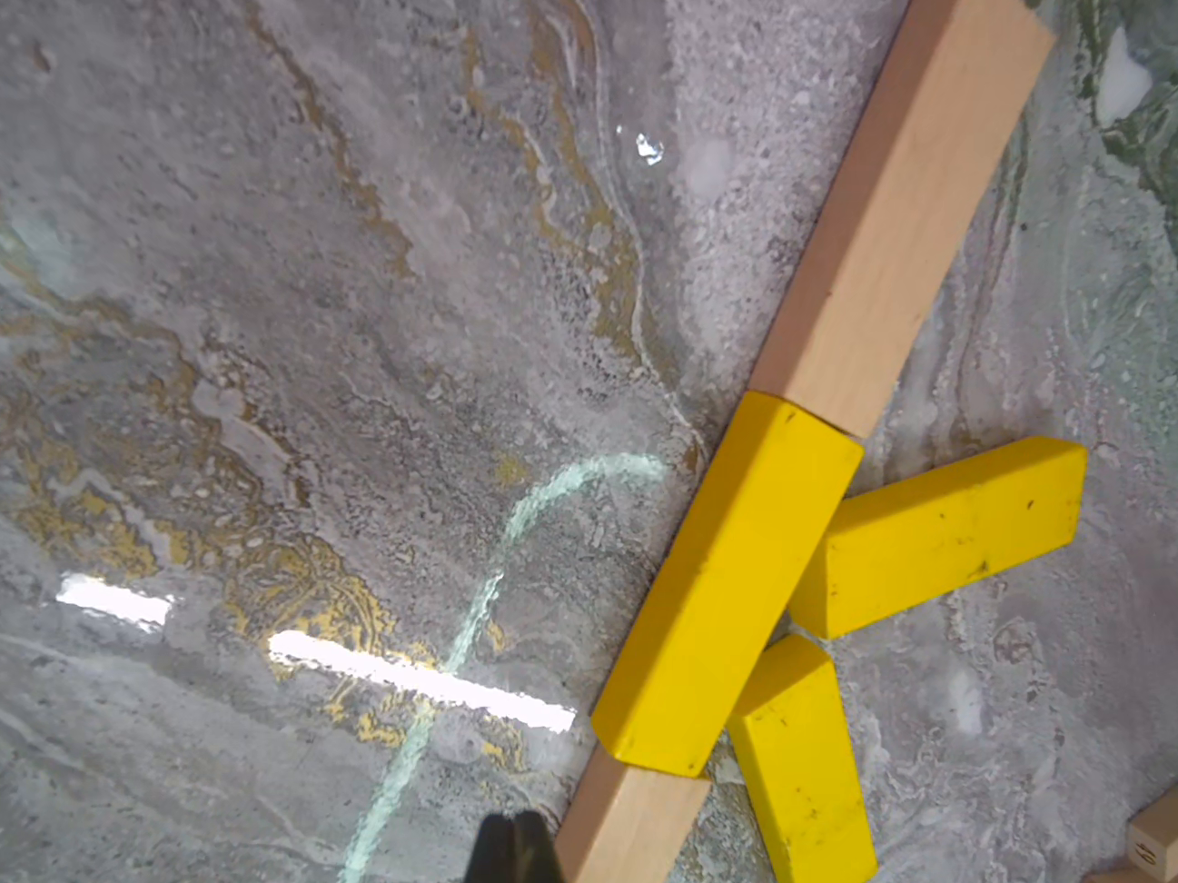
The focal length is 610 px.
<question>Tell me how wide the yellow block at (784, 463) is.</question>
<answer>about 33mm</answer>
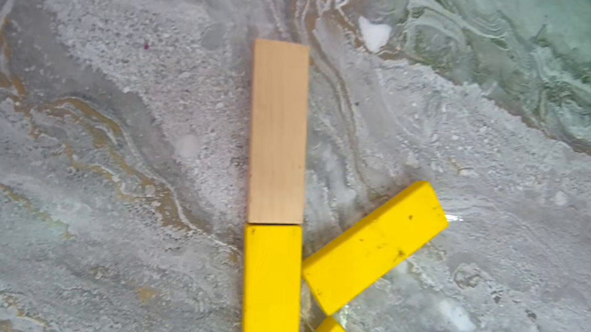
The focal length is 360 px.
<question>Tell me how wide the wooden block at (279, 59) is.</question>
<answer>about 29mm</answer>
